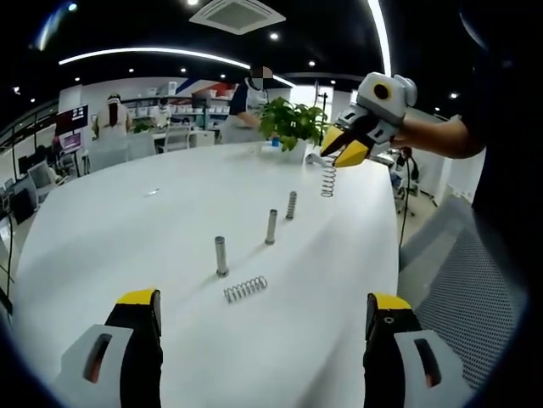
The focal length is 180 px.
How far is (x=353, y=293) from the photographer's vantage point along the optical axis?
0.661 ft

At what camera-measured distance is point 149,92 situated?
3096mm

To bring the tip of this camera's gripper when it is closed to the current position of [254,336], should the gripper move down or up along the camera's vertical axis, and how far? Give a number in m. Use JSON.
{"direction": "down", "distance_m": 0.067}

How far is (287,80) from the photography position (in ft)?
15.24

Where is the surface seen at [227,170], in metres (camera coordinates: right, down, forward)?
(-0.157, -0.148, 0.647)

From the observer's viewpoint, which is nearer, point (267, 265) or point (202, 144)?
point (267, 265)

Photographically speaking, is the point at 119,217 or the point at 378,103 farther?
the point at 119,217

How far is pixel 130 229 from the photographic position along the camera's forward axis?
0.27m

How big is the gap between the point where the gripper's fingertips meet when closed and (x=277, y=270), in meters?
0.12

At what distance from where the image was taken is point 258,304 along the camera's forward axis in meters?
0.18

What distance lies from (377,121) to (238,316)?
0.32m

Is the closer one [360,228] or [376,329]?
[376,329]

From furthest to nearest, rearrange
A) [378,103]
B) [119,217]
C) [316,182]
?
[316,182]
[119,217]
[378,103]

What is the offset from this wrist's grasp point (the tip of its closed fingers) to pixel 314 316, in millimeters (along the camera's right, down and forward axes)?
(46, 61, 57)

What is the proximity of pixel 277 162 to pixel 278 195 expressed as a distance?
16.27 inches

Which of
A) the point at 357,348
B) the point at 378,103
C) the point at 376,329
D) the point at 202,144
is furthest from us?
the point at 202,144

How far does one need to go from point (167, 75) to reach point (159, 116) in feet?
5.95

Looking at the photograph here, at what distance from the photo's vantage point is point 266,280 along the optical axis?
0.22 m

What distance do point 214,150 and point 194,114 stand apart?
13.523 ft

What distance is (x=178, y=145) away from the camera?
2525 mm

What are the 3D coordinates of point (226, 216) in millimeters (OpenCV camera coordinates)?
(-87, 12, 352)

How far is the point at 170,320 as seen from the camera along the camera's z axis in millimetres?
144

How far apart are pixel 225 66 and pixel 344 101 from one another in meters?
3.71

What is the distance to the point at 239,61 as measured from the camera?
10.892 feet

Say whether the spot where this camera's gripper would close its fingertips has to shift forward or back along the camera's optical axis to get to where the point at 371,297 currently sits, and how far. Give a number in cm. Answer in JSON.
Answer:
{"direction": "back", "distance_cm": 2.2}

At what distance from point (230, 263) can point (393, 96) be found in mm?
328

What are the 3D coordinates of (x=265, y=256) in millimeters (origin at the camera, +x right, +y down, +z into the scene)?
(-6, 68, 261)
